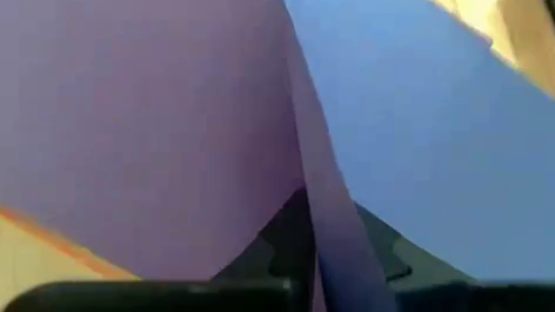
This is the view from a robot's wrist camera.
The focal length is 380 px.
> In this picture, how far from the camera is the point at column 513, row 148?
Around 9.0 inches
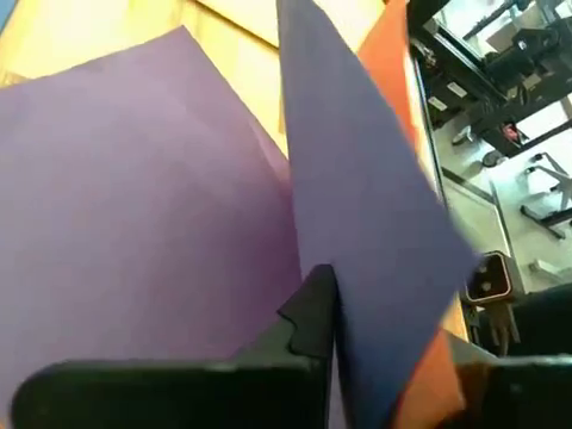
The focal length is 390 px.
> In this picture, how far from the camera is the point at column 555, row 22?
Around 24.9 inches
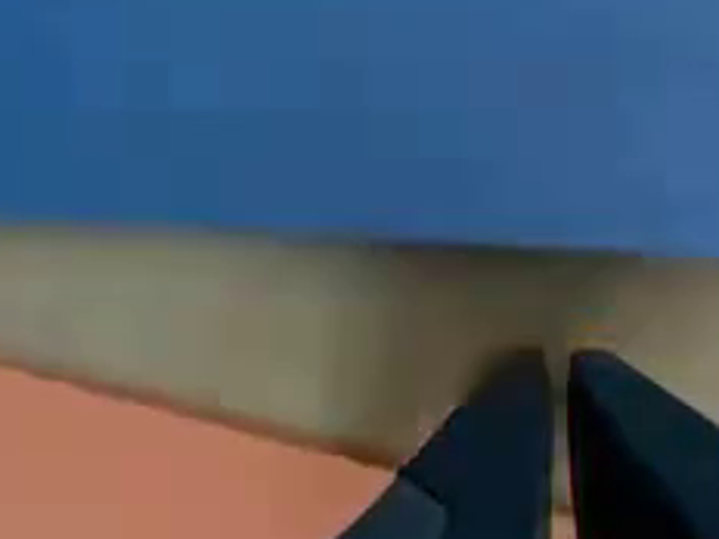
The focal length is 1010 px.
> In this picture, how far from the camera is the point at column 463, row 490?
Around 2.8 inches
